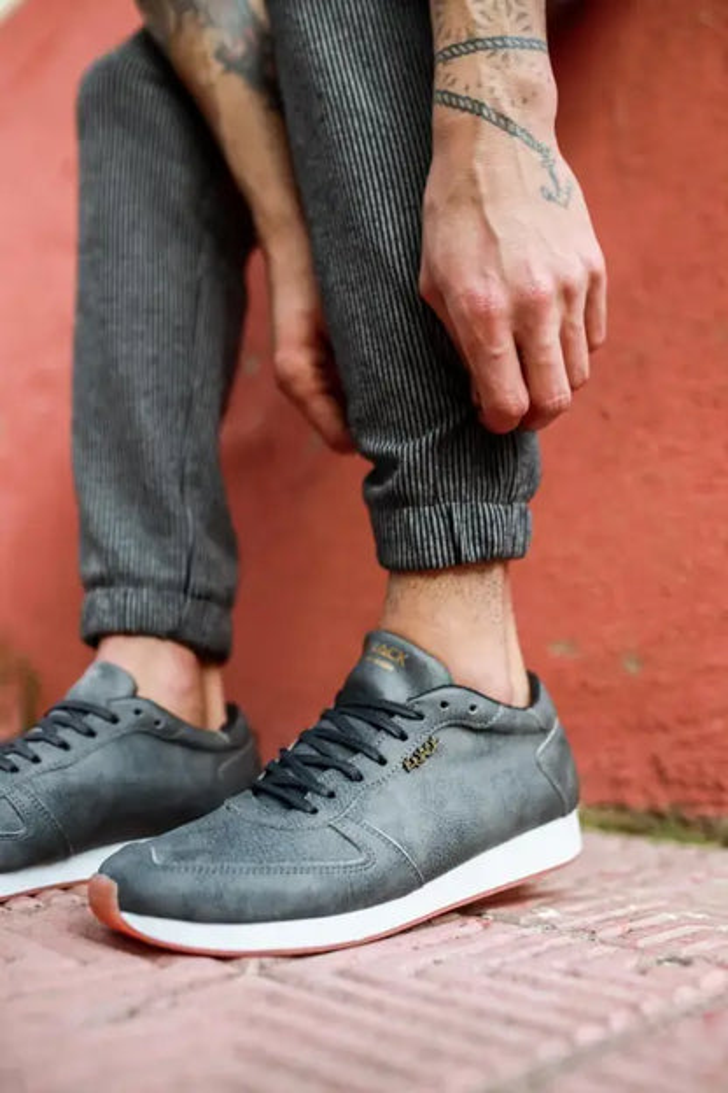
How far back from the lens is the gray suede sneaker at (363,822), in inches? 33.6in
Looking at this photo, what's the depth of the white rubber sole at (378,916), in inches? 33.1in
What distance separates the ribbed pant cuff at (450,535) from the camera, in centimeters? 90.5cm
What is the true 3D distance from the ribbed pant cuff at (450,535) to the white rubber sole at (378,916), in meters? 0.226m
